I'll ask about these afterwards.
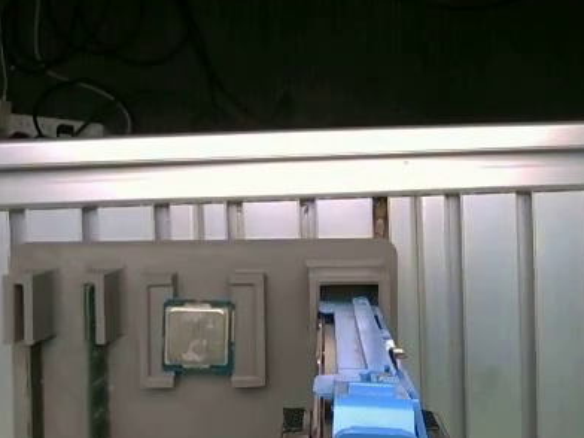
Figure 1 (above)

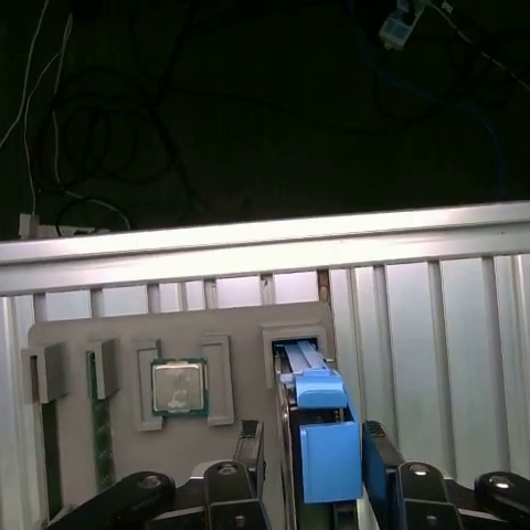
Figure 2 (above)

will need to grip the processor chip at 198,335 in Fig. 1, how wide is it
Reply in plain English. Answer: Close to 3.6cm.
